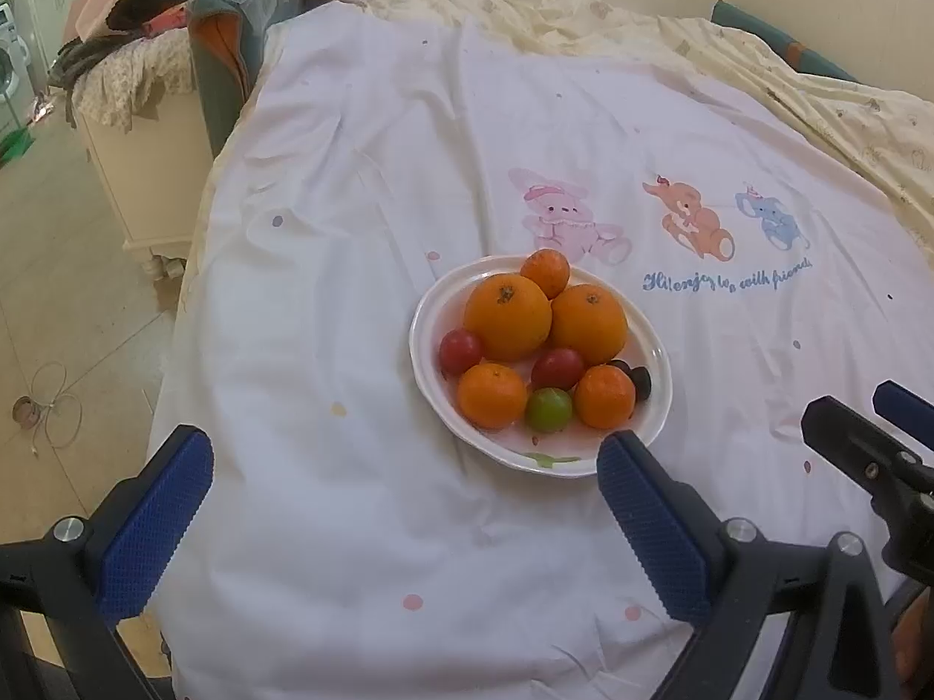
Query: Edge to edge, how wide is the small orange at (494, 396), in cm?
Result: 4.3 centimeters
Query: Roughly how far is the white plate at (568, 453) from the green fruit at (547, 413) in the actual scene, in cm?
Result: 3.1 centimeters
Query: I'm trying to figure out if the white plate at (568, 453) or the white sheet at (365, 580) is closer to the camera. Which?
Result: The white sheet
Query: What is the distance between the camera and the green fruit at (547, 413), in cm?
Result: 28.4 centimeters
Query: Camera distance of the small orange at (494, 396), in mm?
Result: 277 millimeters
